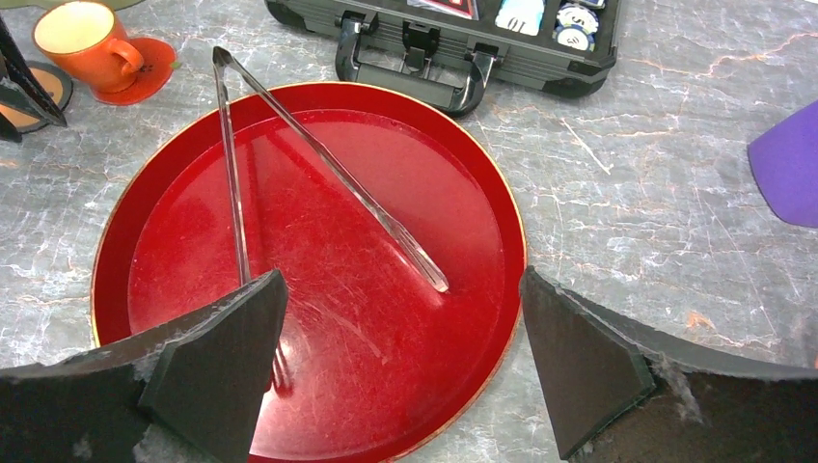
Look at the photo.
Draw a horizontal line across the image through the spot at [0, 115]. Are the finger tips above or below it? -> below
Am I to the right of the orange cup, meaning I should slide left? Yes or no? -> yes
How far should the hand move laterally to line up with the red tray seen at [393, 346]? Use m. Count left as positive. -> +0.008
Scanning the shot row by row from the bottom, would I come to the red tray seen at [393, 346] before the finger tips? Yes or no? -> yes
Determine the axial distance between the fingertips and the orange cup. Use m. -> 0.251
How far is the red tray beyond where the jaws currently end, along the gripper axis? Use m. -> 0.039
